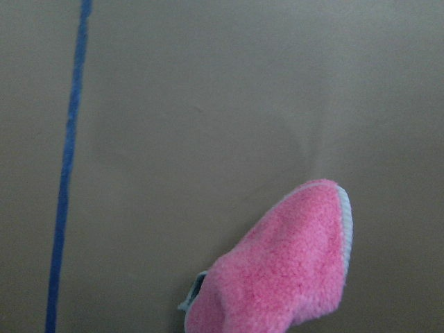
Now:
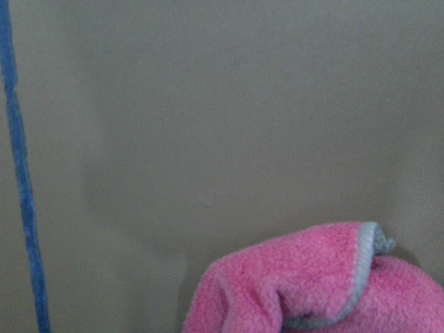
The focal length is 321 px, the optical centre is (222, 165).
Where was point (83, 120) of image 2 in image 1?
[129, 48]
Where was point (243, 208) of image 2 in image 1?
[221, 116]
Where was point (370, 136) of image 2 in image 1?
[298, 81]
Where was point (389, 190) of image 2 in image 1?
[306, 114]
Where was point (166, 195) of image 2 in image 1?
[174, 103]
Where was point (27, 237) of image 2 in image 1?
[69, 123]
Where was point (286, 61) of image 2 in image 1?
[258, 32]
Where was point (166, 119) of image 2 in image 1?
[183, 55]
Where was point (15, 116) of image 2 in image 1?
[82, 39]
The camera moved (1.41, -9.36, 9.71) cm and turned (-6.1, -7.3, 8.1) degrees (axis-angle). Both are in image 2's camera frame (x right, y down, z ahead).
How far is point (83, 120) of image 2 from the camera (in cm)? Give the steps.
Match in image 1: (129, 48)
Lens distortion: small
With the camera's turn undone = (129, 48) rotated by (6.1, 7.3, -8.1) degrees = (151, 24)
Disparity in y = 24 - 120 = -96 px
Pixels from centre = 24 - 165 = -141 px
Depth = (focal length * move down - pixels from centre * move ahead) / disparity = (321 * (-9.36) - (-141) * 9.71) / (-96) = (-3004.56 - (-1369.11)) / (-96) = -1635.45 / (-96) = 17.0 cm
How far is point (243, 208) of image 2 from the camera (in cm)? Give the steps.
Match in image 1: (221, 116)
Lens distortion: small
With the camera's turn undone = (221, 116) rotated by (6.1, 7.3, -8.1) degrees = (253, 78)
Disparity in y = 78 - 208 = -130 px
Pixels from centre = 78 - 165 = -87 px
Depth = (focal length * move down - pixels from centre * move ahead) / disparity = (321 * (-9.36) - (-87) * 9.71) / (-130) = (-3004.56 - (-844.77)) / (-130) = -2159.79 / (-130) = 16.6 cm
